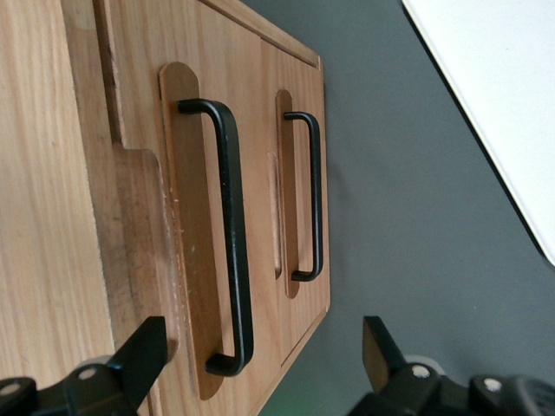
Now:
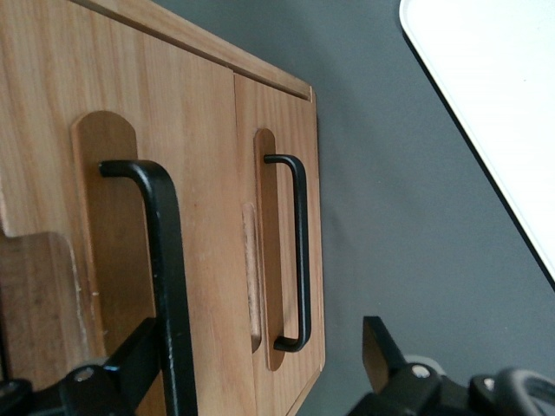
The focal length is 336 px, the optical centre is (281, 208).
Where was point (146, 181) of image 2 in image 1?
[216, 114]
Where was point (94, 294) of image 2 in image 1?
[175, 200]
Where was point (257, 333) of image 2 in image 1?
[277, 266]
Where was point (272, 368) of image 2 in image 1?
[290, 296]
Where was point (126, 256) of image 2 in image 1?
[194, 177]
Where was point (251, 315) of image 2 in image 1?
[274, 247]
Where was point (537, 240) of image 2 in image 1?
[514, 188]
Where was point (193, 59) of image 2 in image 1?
[232, 25]
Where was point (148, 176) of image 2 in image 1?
[218, 110]
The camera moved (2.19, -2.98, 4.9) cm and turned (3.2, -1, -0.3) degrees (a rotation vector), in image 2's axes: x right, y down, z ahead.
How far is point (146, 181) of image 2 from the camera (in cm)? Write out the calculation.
Same point in image 1: (216, 114)
Lens distortion: small
With the camera's turn undone = (216, 114) rotated by (-3.2, 1, 0.3) degrees = (223, 134)
Shift in x = 223 - 146 = 77 px
Pixels from centre = 223 - 281 = -58 px
Depth = (focal length * move right - pixels from centre * move ahead) / shift = (336 * 2.19 - (-58) * 4.9) / 77 = (735.84 - (-284.2)) / 77 = 1020.04 / 77 = 13.2 cm
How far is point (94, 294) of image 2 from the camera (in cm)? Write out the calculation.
Same point in image 1: (175, 200)
Lens distortion: small
With the camera's turn undone = (175, 200) rotated by (-3.2, 1, 0.3) degrees = (181, 218)
Shift in x = 181 - 94 = 87 px
Pixels from centre = 181 - 281 = -100 px
Depth = (focal length * move right - pixels from centre * move ahead) / shift = (336 * 2.19 - (-100) * 4.9) / 87 = (735.84 - (-490)) / 87 = 1225.84 / 87 = 14.1 cm
